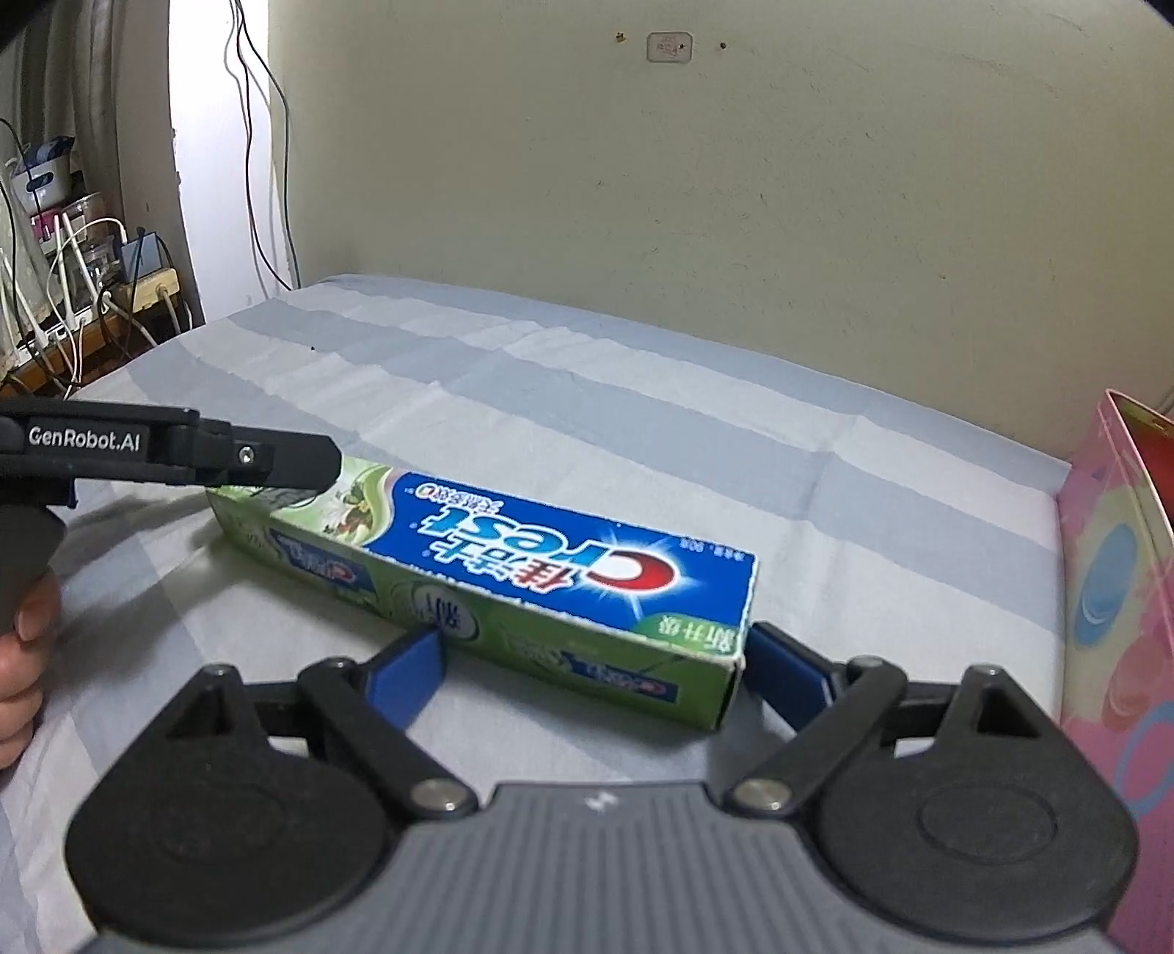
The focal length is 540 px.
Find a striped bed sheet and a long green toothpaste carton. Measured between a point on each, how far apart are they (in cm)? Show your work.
Striped bed sheet: at (902, 531), depth ~ 19.5 cm
Long green toothpaste carton: at (613, 610), depth ~ 11.6 cm
Gap in the image plane ~ 12.0 cm
Depth gap = 19.5 - 11.6 = 7.9 cm
Distance = sqrt(gap in the image plane**2 + depth gap**2) = sqrt(12.0**2 + 7.9**2) = 14.4 cm
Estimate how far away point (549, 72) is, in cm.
32.8
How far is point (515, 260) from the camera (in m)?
0.442
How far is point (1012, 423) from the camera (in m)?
0.271
